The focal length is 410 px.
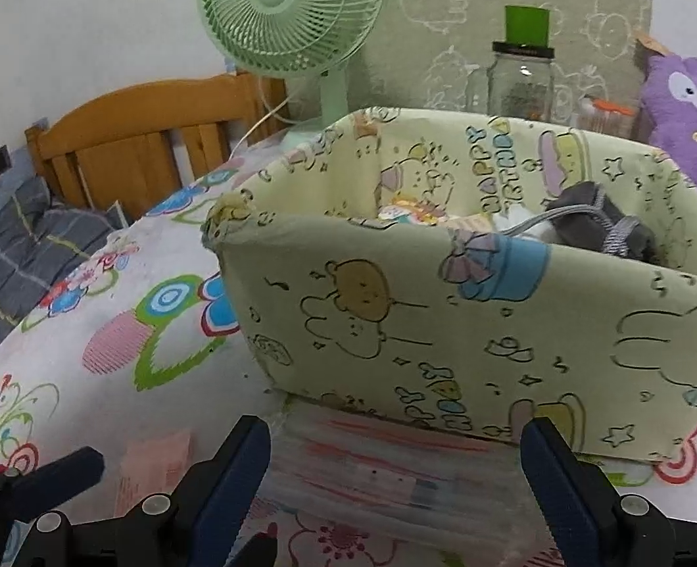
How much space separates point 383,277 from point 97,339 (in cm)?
23.4

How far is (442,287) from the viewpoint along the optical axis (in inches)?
4.39

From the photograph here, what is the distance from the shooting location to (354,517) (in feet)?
0.452

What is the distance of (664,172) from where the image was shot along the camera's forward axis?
16.5 centimetres

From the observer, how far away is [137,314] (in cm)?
26.4

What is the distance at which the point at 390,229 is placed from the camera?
0.363ft

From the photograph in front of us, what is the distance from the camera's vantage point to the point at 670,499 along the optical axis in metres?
0.113

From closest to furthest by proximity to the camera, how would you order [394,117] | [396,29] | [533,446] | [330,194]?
[533,446]
[330,194]
[394,117]
[396,29]

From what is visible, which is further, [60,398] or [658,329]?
[60,398]

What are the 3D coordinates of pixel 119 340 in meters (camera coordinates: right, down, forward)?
(-0.158, 0.035, 0.243)

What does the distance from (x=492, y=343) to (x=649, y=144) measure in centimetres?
45.6

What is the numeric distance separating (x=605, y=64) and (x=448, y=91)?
0.780ft

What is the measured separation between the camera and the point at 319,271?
125mm

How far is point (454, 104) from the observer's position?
550 mm

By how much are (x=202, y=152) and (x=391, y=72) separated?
1.303ft

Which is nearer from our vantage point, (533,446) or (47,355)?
(533,446)

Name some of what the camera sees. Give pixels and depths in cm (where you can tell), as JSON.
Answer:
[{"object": "glass jar", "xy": [520, 83]}, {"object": "soft fabric basket", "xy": [504, 340], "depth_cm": 11.7}, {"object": "clear plastic packet", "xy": [392, 478]}, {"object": "fuzzy purple plush toy", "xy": [691, 123], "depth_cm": 31.4}]

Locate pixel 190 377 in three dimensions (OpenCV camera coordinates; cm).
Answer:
(-8.9, 5.0, 21.0)
